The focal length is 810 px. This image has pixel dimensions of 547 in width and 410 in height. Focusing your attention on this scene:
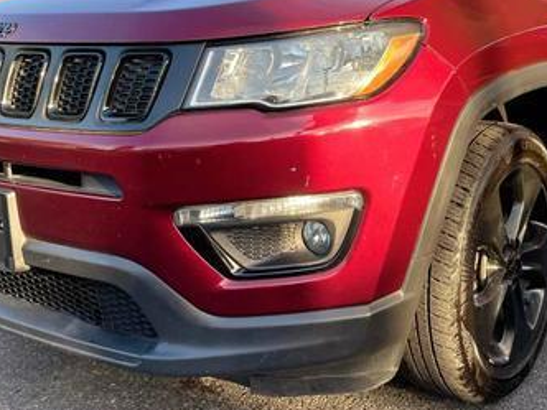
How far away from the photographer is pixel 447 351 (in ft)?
6.90

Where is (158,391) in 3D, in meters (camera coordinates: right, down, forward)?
(-0.34, 0.56, 2.53)

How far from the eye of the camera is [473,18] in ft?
6.62

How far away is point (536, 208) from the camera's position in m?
2.50

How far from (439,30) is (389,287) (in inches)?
24.3

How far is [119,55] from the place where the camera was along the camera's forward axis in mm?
1868

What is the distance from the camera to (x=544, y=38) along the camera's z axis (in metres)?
2.30

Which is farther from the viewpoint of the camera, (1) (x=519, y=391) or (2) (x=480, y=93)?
(1) (x=519, y=391)

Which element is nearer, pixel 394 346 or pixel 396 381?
pixel 394 346

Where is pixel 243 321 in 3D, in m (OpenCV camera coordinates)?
(-0.07, 0.26, 1.84)

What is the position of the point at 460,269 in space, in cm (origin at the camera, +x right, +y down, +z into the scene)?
(47, 16, 205)

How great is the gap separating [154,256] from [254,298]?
0.24m

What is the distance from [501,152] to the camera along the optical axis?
83.0 inches

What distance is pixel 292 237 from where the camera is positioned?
1.81 meters

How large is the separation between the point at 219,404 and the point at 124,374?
37 cm

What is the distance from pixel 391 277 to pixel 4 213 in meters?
0.95

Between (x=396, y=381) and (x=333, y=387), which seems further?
(x=396, y=381)

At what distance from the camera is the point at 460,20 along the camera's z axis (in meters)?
1.97

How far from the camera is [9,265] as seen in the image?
2075 mm

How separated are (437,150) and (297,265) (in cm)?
42

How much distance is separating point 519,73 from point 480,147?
0.84 ft
